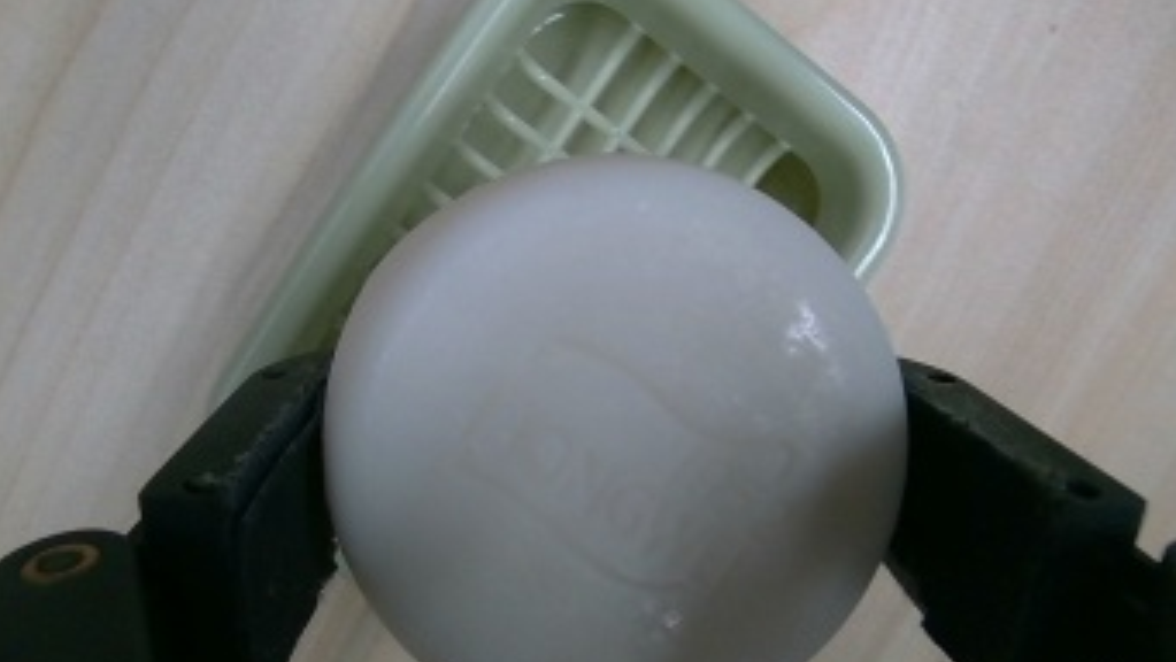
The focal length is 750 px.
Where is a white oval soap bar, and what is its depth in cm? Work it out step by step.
Location: (615, 432)
Edges: (325, 444), (905, 444)
Size in pixels = 905 - 325 = 580 px
Physical size ≈ 6.1 cm
Distance from the camera = focal length · physical size / size in pixels = 750 · 6.1 / 580 = 7.9 cm
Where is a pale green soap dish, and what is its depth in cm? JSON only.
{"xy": [605, 56], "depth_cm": 15.0}
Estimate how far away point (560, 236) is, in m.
0.07
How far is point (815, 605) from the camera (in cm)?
7.9
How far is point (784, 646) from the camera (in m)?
0.08
